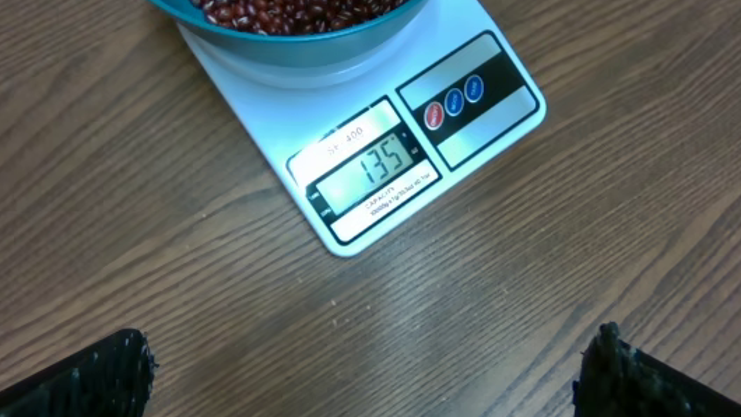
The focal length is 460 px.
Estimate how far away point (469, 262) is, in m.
0.262
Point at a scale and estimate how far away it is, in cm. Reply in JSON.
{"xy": [376, 126], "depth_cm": 24.9}
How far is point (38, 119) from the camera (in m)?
0.257
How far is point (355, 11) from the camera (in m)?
0.225
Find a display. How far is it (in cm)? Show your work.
Pixel: (382, 161)
Edges: (327, 201), (403, 147)
Size in the image = √((403 - 327)² + (201 - 147)²) = 93 px
Actual size ≈ 5.1 cm
Distance from the camera = focal length × actual size / size in the image = 460 × 5.1 / 93 = 25.2 cm
